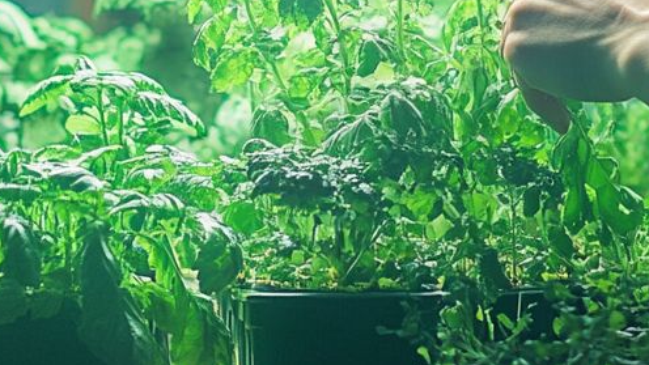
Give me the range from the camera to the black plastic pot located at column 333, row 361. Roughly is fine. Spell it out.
One hundred twenty-three centimetres.
